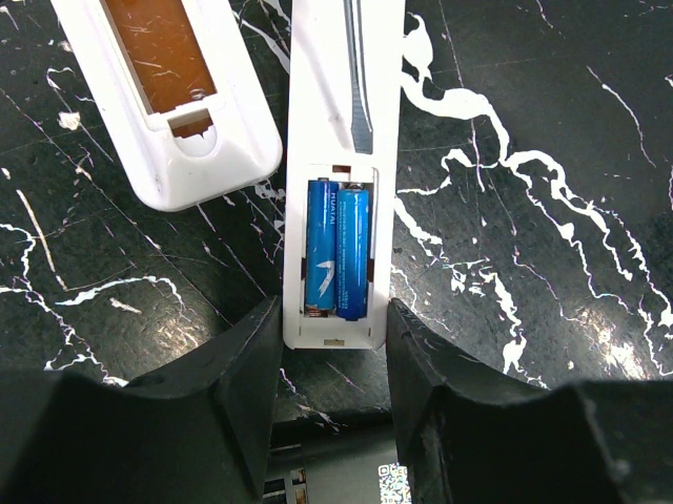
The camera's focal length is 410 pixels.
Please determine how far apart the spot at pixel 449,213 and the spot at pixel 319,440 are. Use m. ~0.100 metres
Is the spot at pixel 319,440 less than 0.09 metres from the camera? nope
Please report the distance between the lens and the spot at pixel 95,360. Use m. ~0.142 metres
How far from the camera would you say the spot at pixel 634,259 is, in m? ~0.181 metres
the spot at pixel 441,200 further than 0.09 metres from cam yep
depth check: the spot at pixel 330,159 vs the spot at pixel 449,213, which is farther the spot at pixel 449,213
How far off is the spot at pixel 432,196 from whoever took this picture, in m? ~0.160 metres
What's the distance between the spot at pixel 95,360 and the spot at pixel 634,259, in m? ~0.224 metres
